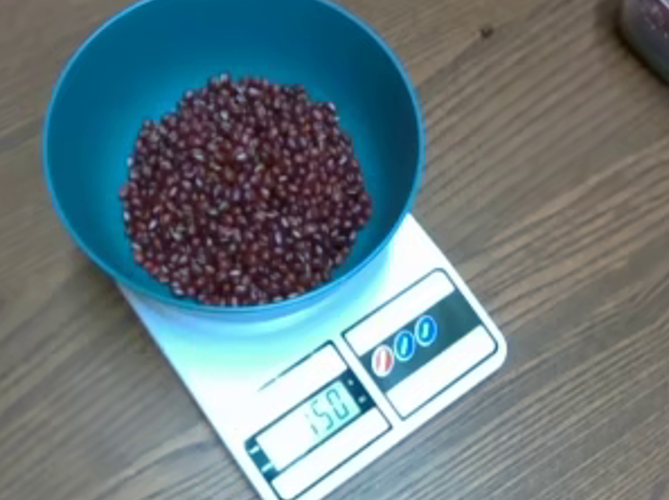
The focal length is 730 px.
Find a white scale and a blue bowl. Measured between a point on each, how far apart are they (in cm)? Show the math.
White scale: at (318, 384), depth ≈ 37.5 cm
Blue bowl: at (221, 25), depth ≈ 36.4 cm
Gap in the image plane ≈ 18.5 cm
Depth gap = 37.5 − 36.4 = 1.1 cm
Distance = √(gap in the image plane² + depth gap²) = √(18.5² + 1.1²) = 18.5 cm
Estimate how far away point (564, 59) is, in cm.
47.1
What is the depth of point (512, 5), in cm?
48.2
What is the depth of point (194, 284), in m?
0.358
